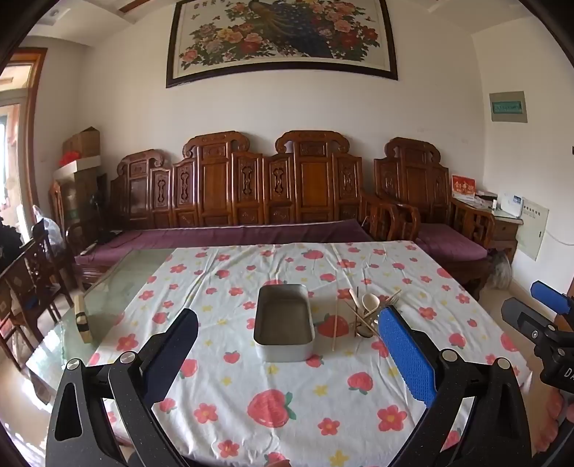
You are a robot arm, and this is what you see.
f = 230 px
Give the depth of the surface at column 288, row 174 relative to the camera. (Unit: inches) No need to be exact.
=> 60 inches.
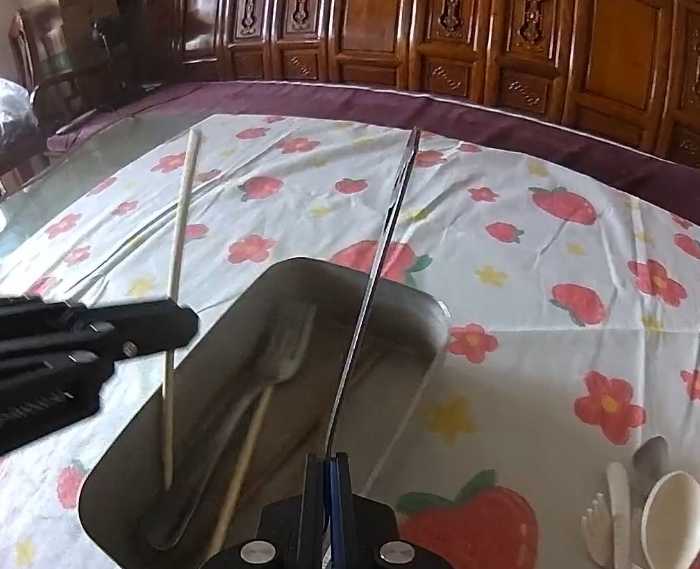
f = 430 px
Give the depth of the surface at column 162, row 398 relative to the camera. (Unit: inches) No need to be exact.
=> 8 inches.
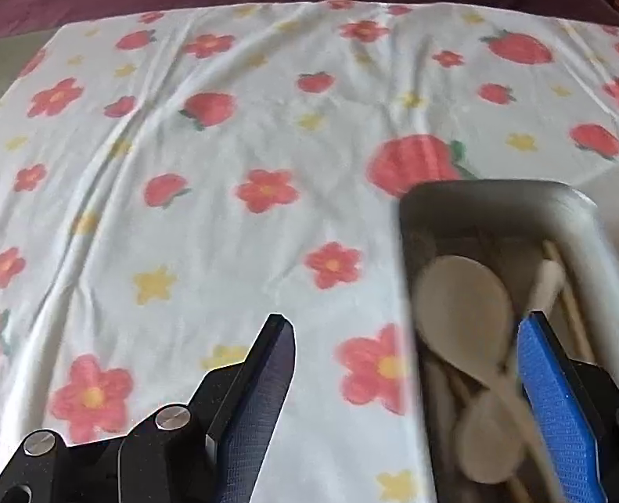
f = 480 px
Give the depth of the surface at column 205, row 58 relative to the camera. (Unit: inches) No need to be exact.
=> 18 inches.
